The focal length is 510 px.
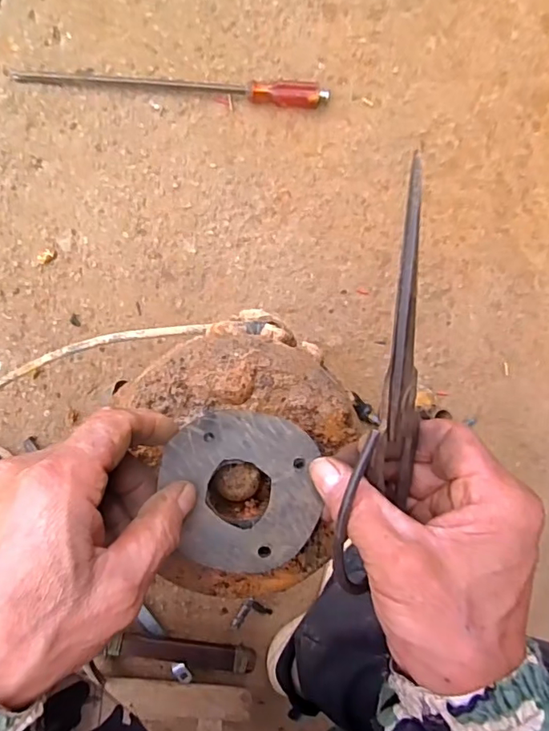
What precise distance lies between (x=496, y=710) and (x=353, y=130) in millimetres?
652

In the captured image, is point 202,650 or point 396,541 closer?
point 396,541

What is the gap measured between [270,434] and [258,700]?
0.661 meters

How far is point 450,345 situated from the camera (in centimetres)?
73.4

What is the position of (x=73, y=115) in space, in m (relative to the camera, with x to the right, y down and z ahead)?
(-0.252, -0.302, 0.638)

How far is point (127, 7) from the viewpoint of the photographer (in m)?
0.639

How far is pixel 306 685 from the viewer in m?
0.609

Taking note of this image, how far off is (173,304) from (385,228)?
29.2 cm

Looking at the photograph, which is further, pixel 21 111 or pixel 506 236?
pixel 506 236

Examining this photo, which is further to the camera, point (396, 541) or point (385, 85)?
point (385, 85)

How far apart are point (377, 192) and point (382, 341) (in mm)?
190

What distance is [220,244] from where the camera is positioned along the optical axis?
2.194 feet

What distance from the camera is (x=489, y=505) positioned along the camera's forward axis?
22.3 cm

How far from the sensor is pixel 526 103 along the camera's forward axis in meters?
0.732

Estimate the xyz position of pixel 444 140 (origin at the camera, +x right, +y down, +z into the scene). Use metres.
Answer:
(0.206, -0.276, 0.712)

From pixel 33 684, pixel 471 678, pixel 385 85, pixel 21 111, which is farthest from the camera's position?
pixel 385 85

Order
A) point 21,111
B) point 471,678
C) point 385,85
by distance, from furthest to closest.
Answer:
1. point 385,85
2. point 21,111
3. point 471,678

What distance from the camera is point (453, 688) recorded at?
0.199m

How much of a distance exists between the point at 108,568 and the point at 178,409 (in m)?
0.101

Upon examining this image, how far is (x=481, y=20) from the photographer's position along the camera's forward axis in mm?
714

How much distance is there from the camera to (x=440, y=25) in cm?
70.7

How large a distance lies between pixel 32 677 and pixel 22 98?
2.203 feet

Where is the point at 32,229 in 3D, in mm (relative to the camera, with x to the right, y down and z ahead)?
(-310, -169, 637)
